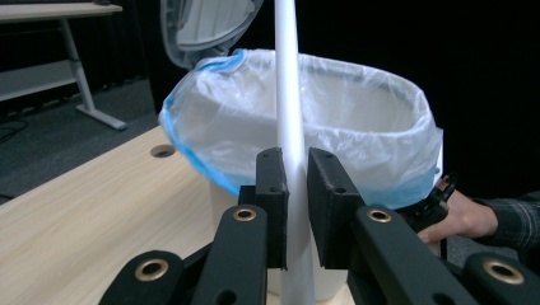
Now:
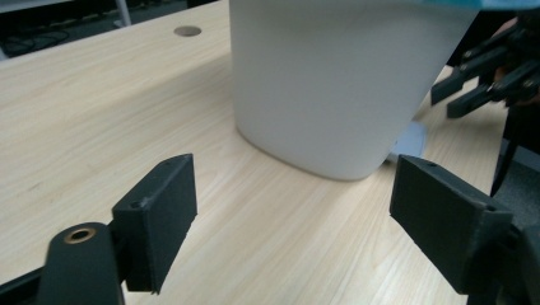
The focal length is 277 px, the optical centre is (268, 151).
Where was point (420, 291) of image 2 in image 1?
out of view
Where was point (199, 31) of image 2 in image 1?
[173, 149]
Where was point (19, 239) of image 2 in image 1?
out of view
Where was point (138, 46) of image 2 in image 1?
[118, 175]
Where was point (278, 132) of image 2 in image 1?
hidden
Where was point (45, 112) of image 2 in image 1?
[35, 270]
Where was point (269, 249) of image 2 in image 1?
out of view
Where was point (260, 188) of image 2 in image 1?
out of view
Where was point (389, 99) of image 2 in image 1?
hidden
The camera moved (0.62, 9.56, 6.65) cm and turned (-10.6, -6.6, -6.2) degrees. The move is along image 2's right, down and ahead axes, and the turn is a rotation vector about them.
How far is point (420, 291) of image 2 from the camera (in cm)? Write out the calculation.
Match in image 1: out of view, so can't triangulate
Estimated depth: about 21.2 cm
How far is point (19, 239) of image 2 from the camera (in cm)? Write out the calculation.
Match in image 1: out of view, so can't triangulate
Estimated depth: about 21.3 cm
